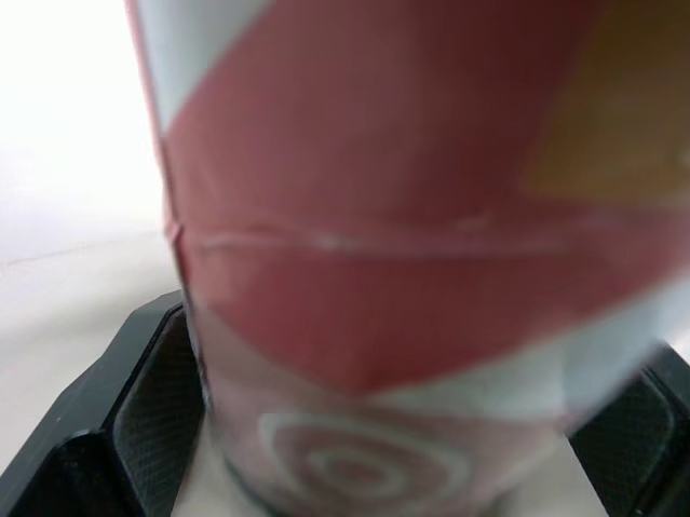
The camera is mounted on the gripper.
### Work out how far pixel (621, 471) is from the camera's viewpoint. In centimeters, please. Tell me briefly.
Estimated at 6.7 centimeters.

### Work out how far pixel (419, 52) is from the camera's viewpoint. In centimeters, please. Tell me briefly.
Estimated at 5.0 centimeters.

### Work out how far pixel (242, 166) is from the camera's viewpoint. In centimeters, please. Tell me briefly.
Estimated at 7.0 centimeters.

### Work out how far pixel (158, 484) is from the camera's viewpoint. In centimeters, please. Tell me briefly.
Estimated at 6.7 centimeters.

### Work out how far pixel (238, 95) is from the camera's viewpoint. In centimeters, please. Tell me briefly.
Estimated at 6.9 centimeters.

### Work out how far pixel (379, 91) is from the camera's viewpoint. In centimeters, please. Tell me briefly.
Estimated at 5.3 centimeters.

